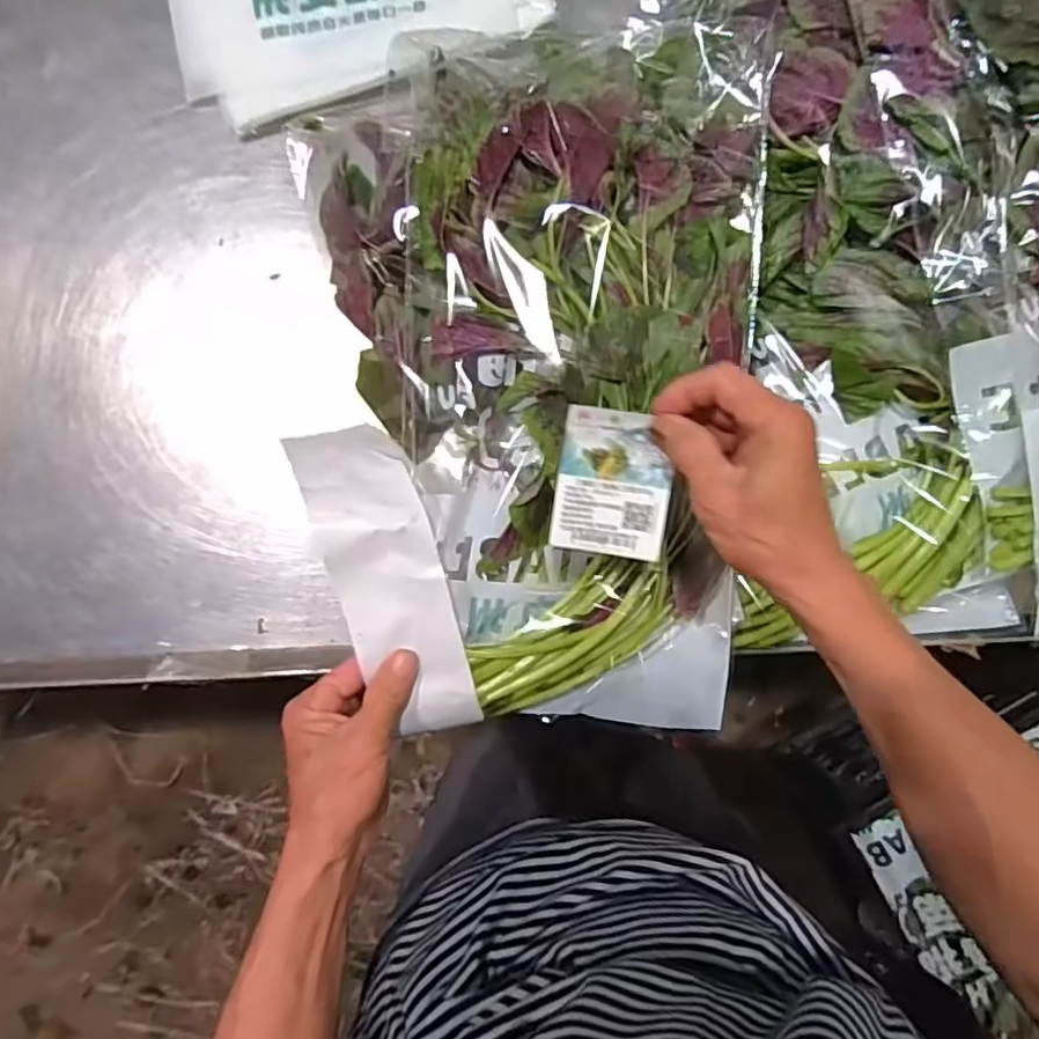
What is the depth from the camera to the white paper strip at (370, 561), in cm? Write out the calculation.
Opposite edges: (337, 430), (439, 731)
Real span across the view ≈ 19.4 cm
Apparent span = √((439 - 337)² + (731 - 430)²) = 318 px
Focal length ≈ 670 px
Depth = focal length × real span / apparent span = 670 × 19.4 / 318 = 40.9 cm
